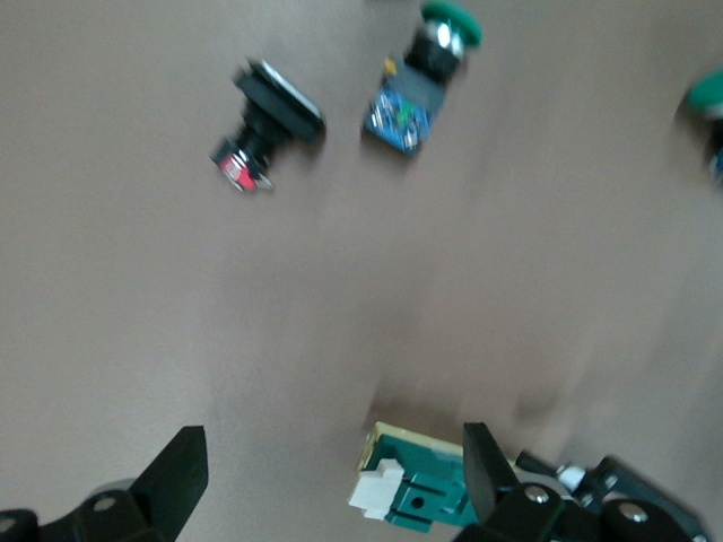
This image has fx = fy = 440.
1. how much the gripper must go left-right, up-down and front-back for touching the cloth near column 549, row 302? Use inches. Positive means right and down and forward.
not in this picture
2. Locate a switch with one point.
column 424, row 496
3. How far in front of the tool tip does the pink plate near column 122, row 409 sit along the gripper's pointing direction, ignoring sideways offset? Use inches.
no pink plate in this image
